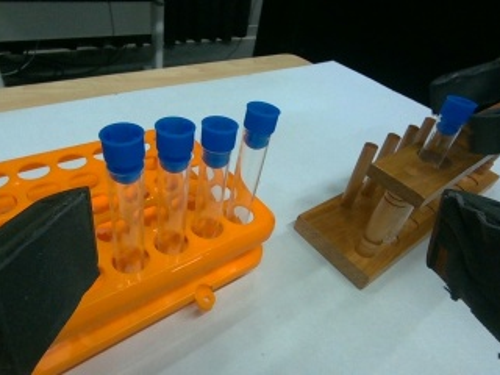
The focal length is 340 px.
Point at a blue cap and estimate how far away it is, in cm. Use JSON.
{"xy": [122, 135], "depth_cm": 12.8}
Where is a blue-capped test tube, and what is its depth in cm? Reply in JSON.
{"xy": [175, 128], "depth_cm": 14.0}
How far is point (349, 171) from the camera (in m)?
0.344
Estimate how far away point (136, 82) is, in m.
0.474
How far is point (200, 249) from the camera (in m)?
0.177
